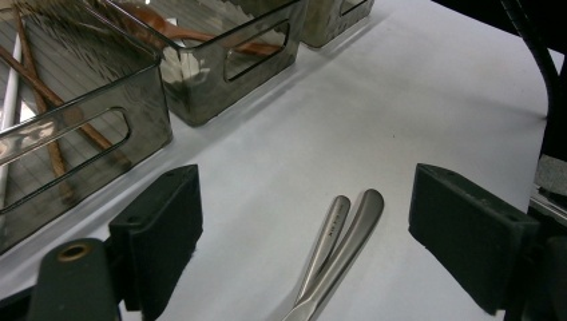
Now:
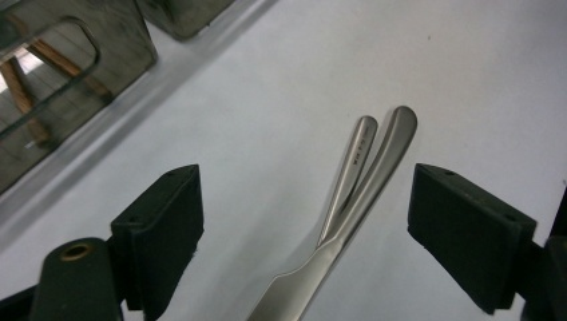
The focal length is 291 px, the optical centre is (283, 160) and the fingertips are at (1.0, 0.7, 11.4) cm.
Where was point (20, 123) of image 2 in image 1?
[52, 184]
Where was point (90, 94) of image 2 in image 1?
[113, 163]
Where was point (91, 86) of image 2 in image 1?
[116, 156]
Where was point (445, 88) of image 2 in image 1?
[408, 177]
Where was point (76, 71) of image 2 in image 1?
[108, 145]
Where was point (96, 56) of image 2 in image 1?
[127, 135]
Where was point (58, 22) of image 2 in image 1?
[107, 110]
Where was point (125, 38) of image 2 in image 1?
[151, 122]
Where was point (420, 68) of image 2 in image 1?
[386, 160]
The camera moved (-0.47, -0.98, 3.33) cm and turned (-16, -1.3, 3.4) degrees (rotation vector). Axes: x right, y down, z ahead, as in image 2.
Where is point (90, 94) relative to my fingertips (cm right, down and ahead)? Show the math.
In image 1: (113, 163)
Lens distortion: small
Corrected for the turn = (113, 163) rotated by (16, 1.3, -3.4) degrees = (115, 91)
Shift in x = 115 - 90 = 25 px
Pixels from centre = 115 - 283 = -168 px
Depth = (focal length * move right - pixels from centre * move ahead) / shift = (291 * (-0.47) - (-168) * 3.33) / 25 = (-136.77 - (-559.44)) / 25 = 422.67 / 25 = 16.9 cm
Right of the camera = (x - centre x) * depth / focal length = (90 - 283) * 16.9 / 291 = -11.2 cm
Down from the camera = (y - centre y) * depth / focal length = (94 - 160) * 16.9 / 291 = -3.8 cm
Offset = (right, down, depth) - fingertips = (-11.2, -3.8, 16.9) - (1.0, 0.7, 11.4) = (-12.2, -4.5, 5.5) cm
Would closing now pinch that exact spot? no
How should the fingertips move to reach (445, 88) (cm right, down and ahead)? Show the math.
In image 1: (408, 177)
Lens distortion: small
Corrected for the turn = (408, 177) rotated by (16, 1.3, -3.4) degrees = (418, 86)
Shift in x = 418 - 445 = -27 px
Pixels from centre = 418 - 283 = 135 px
Depth = (focal length * move right - pixels from centre * move ahead) / shift = (291 * (-0.47) - 135 * 3.33) / (-27) = (-136.77 - 449.55) / (-27) = -586.32 / (-27) = 21.7 cm
Right of the camera = (x - centre x) * depth / focal length = (445 - 283) * 21.7 / 291 = 12.1 cm
Down from the camera = (y - centre y) * depth / focal length = (88 - 160) * 21.7 / 291 = -5.4 cm
Offset = (right, down, depth) - fingertips = (12.1, -5.4, 21.7) - (1.0, 0.7, 11.4) = (11.1, -6.1, 10.3) cm
Would closing now pinch that exact spot? no
